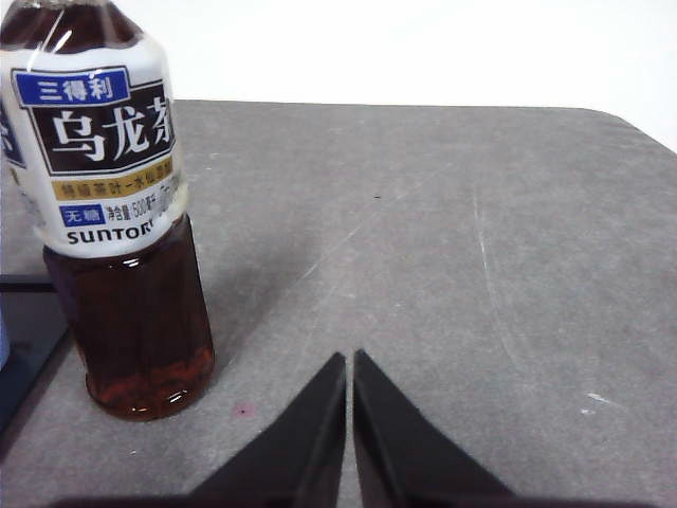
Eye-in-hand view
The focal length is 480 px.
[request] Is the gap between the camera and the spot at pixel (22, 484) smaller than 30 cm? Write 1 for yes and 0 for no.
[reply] 1
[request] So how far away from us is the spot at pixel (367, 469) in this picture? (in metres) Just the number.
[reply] 0.101
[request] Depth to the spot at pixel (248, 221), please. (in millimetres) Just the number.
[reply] 408
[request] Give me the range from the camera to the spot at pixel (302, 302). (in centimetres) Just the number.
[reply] 32.3
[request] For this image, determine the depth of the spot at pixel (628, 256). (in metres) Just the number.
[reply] 0.385
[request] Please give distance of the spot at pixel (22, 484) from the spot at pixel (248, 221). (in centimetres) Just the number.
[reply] 24.4
